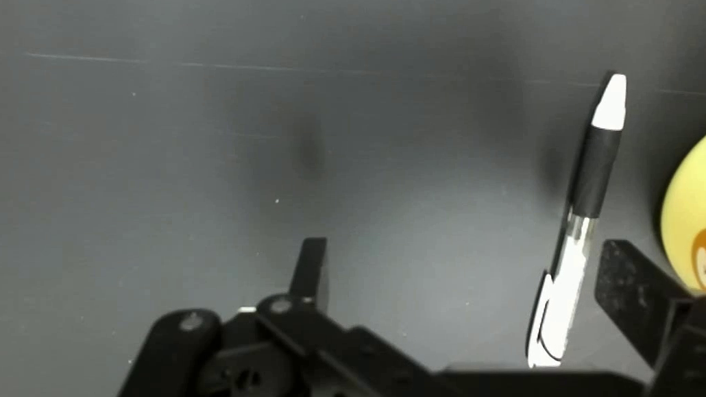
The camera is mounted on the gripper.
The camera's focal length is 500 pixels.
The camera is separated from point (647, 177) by 19.3 centimeters.
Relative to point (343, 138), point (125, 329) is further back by 3.8 centimeters.
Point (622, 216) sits 19.9 centimeters from the camera.
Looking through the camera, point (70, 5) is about 19.2 centimeters away.
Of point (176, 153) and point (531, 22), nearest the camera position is point (531, 22).
